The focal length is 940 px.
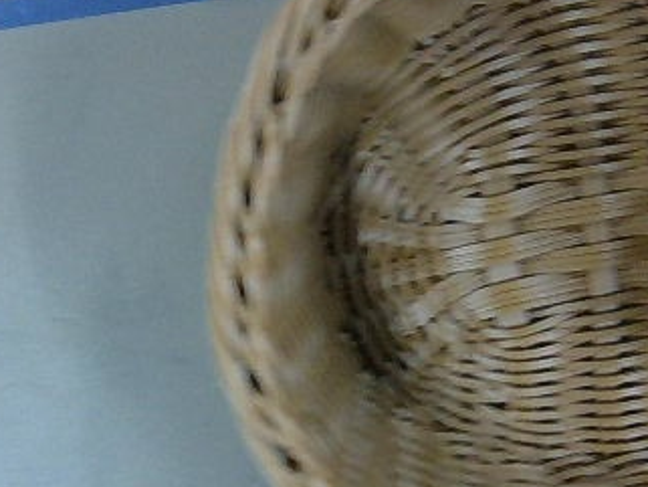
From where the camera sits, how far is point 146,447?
328 mm

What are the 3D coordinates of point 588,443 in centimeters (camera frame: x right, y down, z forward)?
(9.2, 7.0, 32.8)

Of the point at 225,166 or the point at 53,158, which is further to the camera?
the point at 53,158

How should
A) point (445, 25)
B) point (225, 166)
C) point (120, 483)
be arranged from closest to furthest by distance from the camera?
point (225, 166) < point (445, 25) < point (120, 483)

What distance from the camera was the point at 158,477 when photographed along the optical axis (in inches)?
12.97

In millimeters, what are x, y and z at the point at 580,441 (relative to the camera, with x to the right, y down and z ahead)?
(89, 69, 327)

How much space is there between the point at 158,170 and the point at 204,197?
0.058ft

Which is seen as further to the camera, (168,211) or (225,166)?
(168,211)

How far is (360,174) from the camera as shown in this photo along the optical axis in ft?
1.009

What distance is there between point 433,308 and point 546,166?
2.33 inches

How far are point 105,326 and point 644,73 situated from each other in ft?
0.649

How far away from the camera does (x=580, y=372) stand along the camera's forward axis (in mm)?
321

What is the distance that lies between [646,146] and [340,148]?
10.2 cm

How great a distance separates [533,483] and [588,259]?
78 millimetres

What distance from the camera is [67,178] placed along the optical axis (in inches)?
12.32

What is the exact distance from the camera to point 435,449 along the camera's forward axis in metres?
0.315

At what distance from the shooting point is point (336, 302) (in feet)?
1.022

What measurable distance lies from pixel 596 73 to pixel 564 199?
4.1cm

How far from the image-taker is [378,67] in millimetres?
292

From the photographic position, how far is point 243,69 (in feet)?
1.023

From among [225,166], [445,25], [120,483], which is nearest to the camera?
[225,166]

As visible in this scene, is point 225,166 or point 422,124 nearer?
point 225,166

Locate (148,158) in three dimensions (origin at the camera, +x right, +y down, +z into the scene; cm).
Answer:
(-5.9, -2.8, 31.4)
